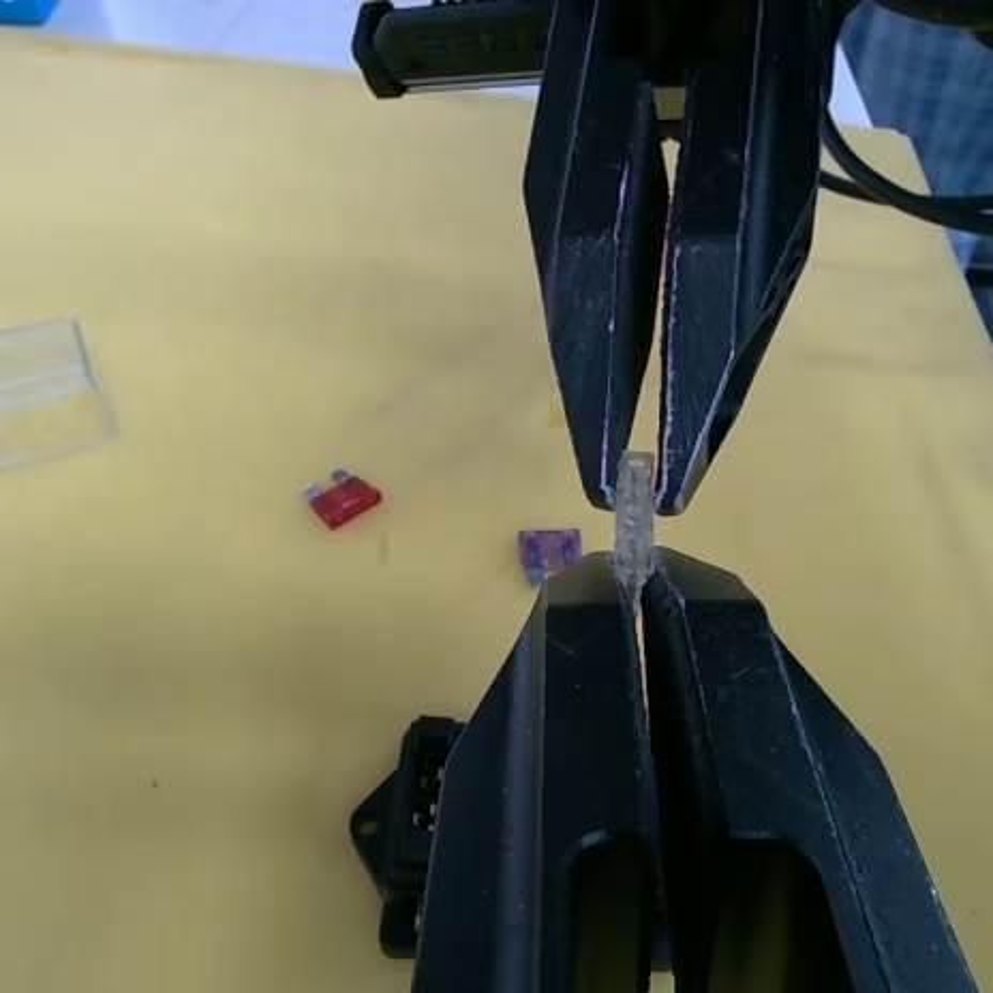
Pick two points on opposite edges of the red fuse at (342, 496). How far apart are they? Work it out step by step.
Actual span ≈ 1.7 cm
Endpoints: (315, 513), (366, 482)
Apparent span = √((366 - 315)² + (513 - 482)²) = 60 px
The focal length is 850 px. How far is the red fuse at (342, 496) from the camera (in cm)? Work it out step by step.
Distance from the camera = focal length · actual span / apparent span = 850 · 1.7 / 60 = 24.1 cm
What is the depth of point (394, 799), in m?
0.17
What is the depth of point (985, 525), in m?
0.27
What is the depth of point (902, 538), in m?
0.26
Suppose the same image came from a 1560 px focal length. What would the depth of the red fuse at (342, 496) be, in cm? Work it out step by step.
Distance from the camera = focal length · actual span / apparent span = 1560 · 1.7 / 60 = 44.2 cm
